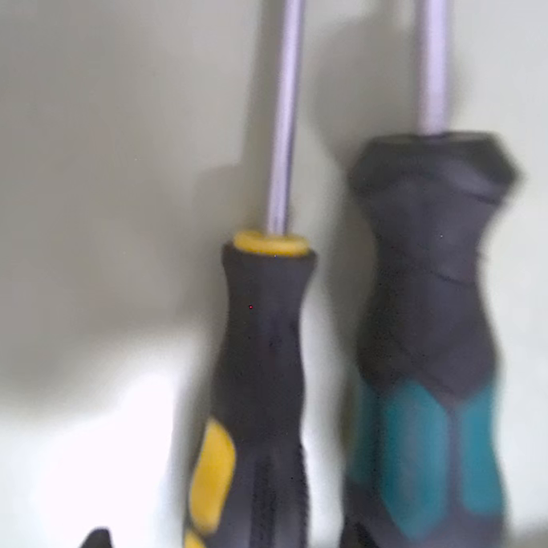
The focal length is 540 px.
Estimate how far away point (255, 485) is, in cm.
10.3
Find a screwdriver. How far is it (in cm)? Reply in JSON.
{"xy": [432, 182], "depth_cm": 9.6}
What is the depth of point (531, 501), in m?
0.143
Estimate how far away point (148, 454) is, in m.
0.124
